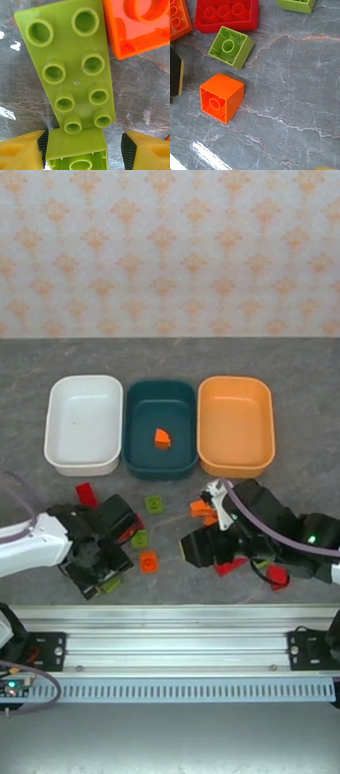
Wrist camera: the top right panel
width across the green square brick at [230, 46]: 3.7 cm.
range to the green square brick at [230, 46]: 25.2 cm.
